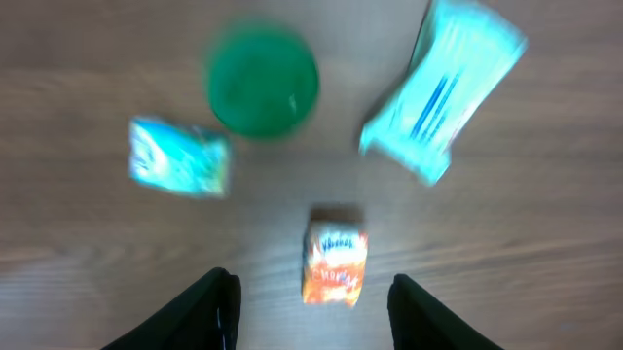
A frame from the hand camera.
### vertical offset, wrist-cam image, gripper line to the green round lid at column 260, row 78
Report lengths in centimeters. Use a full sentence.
Relative to where the jaws point in the wrist view, the green round lid at column 260, row 78 is 4.4 cm up.

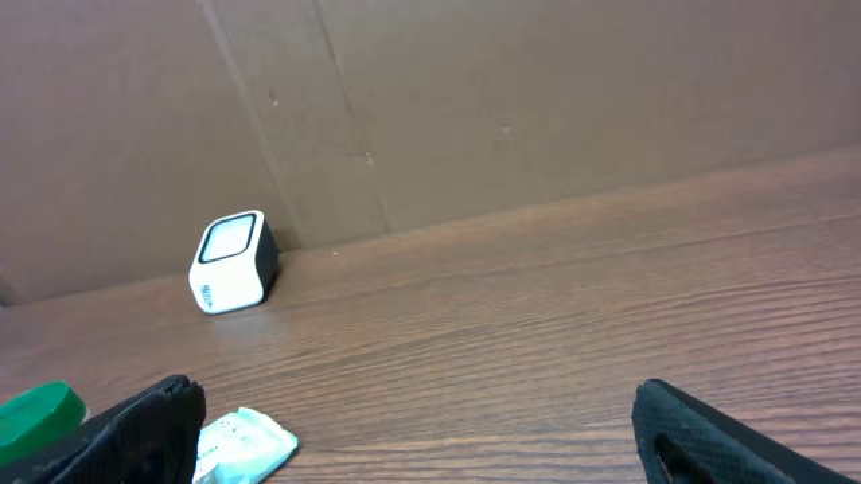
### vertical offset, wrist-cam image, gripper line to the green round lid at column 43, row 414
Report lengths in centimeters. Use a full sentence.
Relative to where the jaws point in the wrist view, the green round lid at column 43, row 414 is 17.2 cm down.

